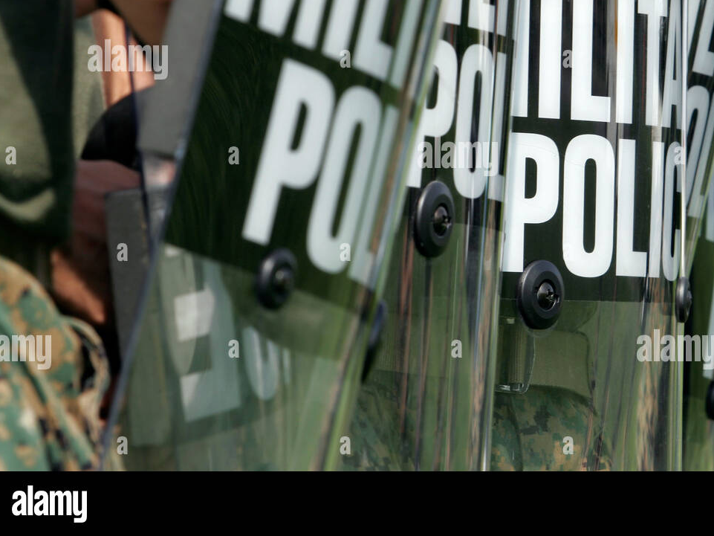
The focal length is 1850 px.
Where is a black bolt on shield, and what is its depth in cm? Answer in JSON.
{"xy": [434, 218], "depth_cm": 124.6}
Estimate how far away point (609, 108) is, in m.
1.39
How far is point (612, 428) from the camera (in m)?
1.40
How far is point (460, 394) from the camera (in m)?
1.27
